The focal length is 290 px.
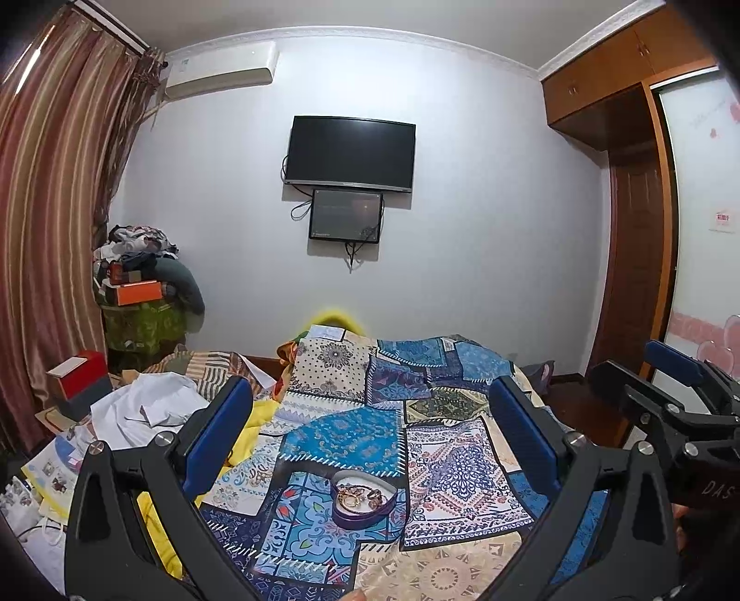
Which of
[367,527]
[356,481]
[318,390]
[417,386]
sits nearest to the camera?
[367,527]

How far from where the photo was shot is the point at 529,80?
1.488 m

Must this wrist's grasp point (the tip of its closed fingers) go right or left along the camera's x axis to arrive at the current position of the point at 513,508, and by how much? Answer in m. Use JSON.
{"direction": "right", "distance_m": 0.193}

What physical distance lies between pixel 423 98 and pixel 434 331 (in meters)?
1.538

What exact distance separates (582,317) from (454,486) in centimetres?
221.8

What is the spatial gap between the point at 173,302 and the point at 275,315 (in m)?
0.667

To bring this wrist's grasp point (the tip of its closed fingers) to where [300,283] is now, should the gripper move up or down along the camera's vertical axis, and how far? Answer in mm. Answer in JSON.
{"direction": "up", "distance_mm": 121}

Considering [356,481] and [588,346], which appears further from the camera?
[588,346]

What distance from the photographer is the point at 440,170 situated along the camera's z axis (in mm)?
1593

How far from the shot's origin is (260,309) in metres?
1.672

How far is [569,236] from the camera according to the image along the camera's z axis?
1.722 metres

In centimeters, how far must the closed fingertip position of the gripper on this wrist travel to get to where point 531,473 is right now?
8.4

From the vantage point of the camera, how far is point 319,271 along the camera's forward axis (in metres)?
1.659

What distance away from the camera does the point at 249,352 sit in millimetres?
1718

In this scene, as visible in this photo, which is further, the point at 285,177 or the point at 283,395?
the point at 285,177

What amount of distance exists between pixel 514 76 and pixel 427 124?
0.977 meters

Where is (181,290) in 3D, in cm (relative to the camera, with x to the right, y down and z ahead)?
(-112.4, -4.7, 141.2)

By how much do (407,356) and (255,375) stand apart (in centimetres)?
61.5

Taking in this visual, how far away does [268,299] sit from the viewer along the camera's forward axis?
1666 mm

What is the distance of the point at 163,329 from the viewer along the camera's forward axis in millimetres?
1316

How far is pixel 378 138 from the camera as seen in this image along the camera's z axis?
4.833 feet

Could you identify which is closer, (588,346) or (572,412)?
(572,412)

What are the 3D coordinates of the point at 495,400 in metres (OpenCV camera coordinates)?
(0.053, 0.044, 0.107)

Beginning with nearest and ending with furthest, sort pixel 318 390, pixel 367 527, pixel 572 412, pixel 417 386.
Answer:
pixel 367 527 < pixel 318 390 < pixel 417 386 < pixel 572 412

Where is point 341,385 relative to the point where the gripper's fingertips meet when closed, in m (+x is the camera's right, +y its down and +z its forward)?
(-0.083, 0.211, 0.643)

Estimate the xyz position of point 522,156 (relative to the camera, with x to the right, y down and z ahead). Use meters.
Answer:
(1.055, -0.988, 1.602)

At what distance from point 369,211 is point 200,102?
1.510m
